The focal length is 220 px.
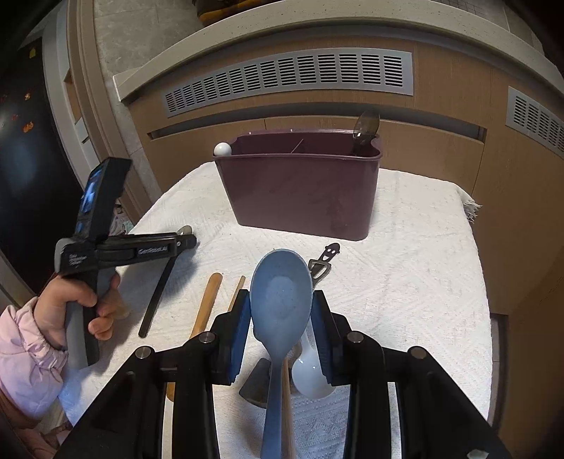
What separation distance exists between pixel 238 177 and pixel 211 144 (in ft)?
1.103

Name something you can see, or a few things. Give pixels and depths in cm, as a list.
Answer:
- blue spoon [280,293]: 11.2 cm
- maroon caddy [300,191]: 22.4 cm

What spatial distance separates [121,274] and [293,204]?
0.276m

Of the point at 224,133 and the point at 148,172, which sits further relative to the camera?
the point at 148,172

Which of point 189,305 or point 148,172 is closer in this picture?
point 189,305

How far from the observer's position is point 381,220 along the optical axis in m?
0.264

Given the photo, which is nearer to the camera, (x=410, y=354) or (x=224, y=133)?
(x=410, y=354)

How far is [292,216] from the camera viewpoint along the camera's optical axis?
0.829 feet

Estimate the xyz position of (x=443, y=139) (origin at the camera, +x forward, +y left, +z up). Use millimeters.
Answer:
(272, -286, 176)

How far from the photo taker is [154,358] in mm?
61

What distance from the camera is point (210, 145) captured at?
0.503 metres

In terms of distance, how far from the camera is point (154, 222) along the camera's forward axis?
34.8cm

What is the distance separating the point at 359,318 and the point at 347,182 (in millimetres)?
127

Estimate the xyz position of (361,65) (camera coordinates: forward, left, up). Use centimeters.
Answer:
(25.3, -13.4, 28.6)

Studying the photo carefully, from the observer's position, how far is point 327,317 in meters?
0.089

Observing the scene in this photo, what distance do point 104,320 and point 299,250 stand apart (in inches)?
9.13

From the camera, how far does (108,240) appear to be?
151 millimetres

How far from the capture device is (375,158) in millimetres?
173
